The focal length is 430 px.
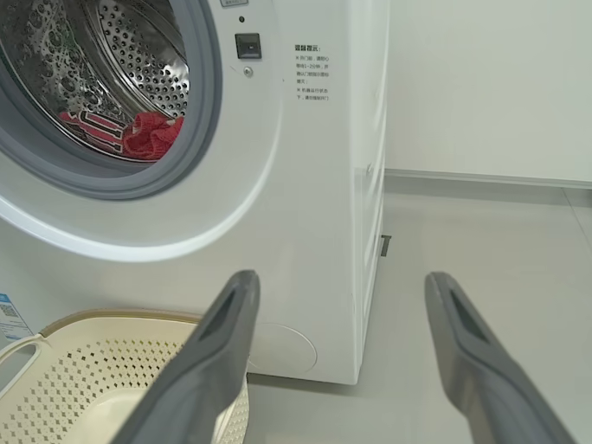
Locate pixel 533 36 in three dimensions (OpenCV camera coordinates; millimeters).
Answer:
(450, -351, 817)

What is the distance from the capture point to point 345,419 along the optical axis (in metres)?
0.548

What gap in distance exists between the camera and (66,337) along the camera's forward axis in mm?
532

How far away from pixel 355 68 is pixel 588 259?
64.5 centimetres

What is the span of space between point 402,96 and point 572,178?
1.392 ft

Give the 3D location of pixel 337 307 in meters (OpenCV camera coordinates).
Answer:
(0.047, 0.096, 0.466)

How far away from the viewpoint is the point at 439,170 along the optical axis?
0.974 meters

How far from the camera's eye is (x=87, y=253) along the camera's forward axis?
1.713 ft

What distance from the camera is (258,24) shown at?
35.7 cm

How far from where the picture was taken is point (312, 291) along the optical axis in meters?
0.463

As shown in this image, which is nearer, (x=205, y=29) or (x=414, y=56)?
(x=205, y=29)

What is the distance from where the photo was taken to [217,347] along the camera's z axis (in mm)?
89

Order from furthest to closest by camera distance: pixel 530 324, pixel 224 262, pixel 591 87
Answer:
pixel 591 87 → pixel 530 324 → pixel 224 262

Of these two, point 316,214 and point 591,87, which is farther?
point 591,87

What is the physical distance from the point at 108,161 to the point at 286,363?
323 millimetres

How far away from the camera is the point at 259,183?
0.422 metres

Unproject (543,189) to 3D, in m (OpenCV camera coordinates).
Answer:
(0.600, -0.080, 1.007)

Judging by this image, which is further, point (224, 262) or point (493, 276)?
point (493, 276)

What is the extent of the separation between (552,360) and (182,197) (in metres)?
0.538

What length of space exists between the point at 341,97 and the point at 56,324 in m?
0.428

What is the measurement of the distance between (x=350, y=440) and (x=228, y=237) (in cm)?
31.0

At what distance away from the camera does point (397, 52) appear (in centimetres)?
88.9

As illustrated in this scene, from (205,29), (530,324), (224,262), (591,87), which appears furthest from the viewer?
(591,87)
